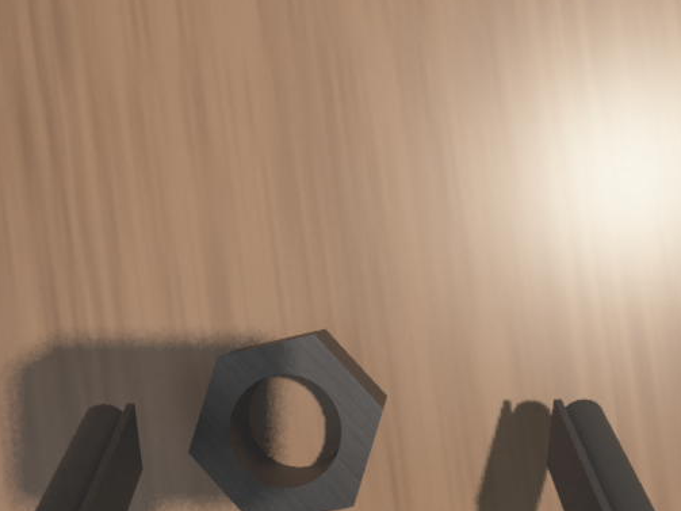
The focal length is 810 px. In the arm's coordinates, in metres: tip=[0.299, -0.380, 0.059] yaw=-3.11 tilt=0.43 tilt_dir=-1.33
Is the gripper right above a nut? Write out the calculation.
Nut: pixel (263, 475)
Spot straight below the gripper: (349, 426)
Gap right in the picture ~ -0.017 m
Gap up in the picture ~ -0.010 m
Picture right, in the arm's axes = (cos(yaw), sin(yaw)) = (cos(-3.11), sin(-3.11)) = (-1.000, -0.032)
Picture up, in the arm's axes = (-sin(yaw), cos(yaw)) = (0.032, -1.000)
Move = gap right * picture right + gap up * picture up = -0.017 * (-1.000, -0.032) + (-0.010) * (0.032, -1.000) = (0.017, 0.011) m
Target = tip + move = (0.299, -0.380) + (0.017, 0.011) = (0.316, -0.369) m
Length of the move = sqrt(0.017**2 + 0.011**2) = 0.02025 m
Lined up (within 0.02 m)? 0.02025 >= 0.02, so no
